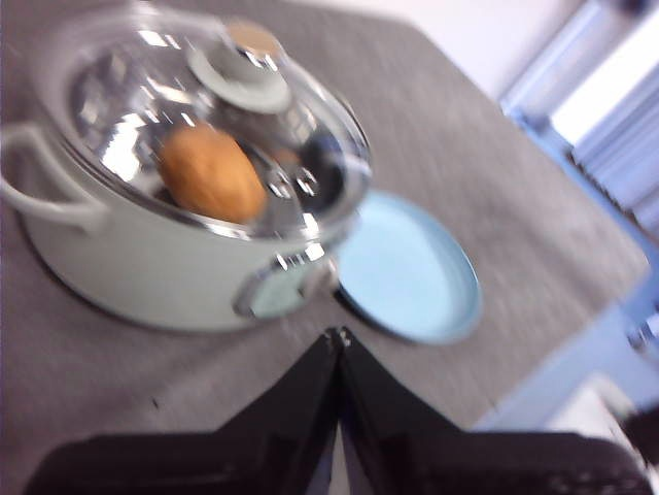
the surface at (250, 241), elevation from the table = 13.3 cm
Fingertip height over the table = 23.4 cm
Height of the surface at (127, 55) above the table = 12.9 cm
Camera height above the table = 33.8 cm
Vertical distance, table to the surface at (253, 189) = 9.7 cm
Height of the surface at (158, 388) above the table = 0.0 cm
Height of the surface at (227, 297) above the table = 7.4 cm
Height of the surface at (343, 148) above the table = 12.3 cm
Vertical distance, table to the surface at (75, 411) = 0.0 cm
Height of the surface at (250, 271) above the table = 10.6 cm
